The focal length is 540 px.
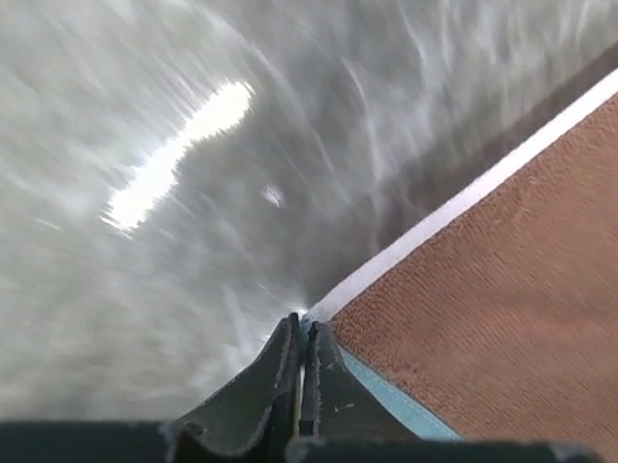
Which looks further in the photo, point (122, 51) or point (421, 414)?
point (421, 414)

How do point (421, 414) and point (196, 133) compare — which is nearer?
point (196, 133)

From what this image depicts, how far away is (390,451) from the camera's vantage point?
0.032 m

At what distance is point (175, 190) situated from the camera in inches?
6.46

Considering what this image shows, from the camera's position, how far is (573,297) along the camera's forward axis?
0.573ft

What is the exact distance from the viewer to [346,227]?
16.9 cm

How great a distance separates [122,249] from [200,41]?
66mm

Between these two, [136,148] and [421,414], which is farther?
[421,414]

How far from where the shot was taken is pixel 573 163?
0.164 meters

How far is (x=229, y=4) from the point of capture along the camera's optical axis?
0.494ft

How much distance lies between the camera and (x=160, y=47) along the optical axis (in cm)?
15.3

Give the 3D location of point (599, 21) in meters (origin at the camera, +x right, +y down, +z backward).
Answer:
(0.084, -0.061, -0.154)

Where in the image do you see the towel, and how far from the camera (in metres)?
(579, 267), 0.172 metres

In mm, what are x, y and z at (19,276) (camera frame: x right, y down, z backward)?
(-91, 14, -170)

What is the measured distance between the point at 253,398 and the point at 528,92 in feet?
0.407

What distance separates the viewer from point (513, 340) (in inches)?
6.96

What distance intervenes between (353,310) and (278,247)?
0.031 metres

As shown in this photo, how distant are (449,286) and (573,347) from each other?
52mm
